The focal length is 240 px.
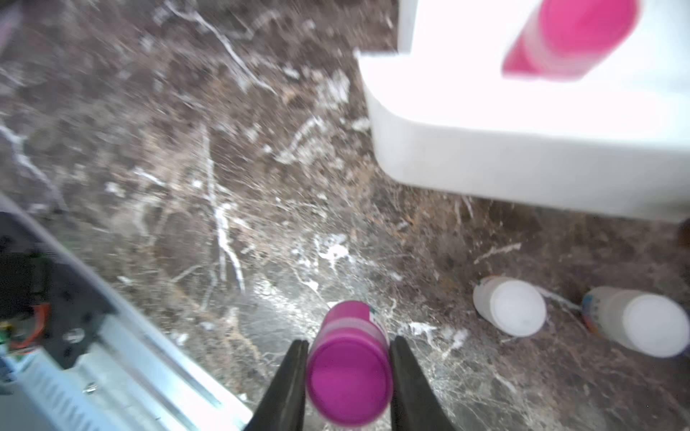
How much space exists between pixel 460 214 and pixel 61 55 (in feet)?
1.674

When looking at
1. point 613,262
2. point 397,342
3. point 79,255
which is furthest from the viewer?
point 79,255

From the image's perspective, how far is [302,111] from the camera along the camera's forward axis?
0.782 ft

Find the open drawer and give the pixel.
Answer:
[485, 149]

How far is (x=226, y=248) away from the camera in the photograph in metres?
0.234

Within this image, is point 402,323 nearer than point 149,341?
Yes

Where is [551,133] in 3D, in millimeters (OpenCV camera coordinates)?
(53, -20, 62)

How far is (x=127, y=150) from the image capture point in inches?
10.68

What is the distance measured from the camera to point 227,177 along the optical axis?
0.801 feet

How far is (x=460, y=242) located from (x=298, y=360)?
16.4 centimetres

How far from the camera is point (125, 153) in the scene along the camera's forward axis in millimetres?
271

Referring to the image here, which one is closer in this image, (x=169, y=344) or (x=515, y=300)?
(x=515, y=300)

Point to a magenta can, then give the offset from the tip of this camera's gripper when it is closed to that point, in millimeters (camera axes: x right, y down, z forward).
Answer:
[349, 376], offset (2, 4, -8)

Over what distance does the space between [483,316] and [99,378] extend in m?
0.359

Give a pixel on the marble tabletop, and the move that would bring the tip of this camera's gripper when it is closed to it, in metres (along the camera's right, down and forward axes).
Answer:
(187, 168), offset (-0.164, -0.098, 0.159)

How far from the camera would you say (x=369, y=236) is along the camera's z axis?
0.211m

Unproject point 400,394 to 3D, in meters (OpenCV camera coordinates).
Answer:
(0.017, 0.049, 0.072)

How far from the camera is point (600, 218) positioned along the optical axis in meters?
0.182

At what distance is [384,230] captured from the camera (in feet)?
0.688

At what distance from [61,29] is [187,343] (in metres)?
0.415
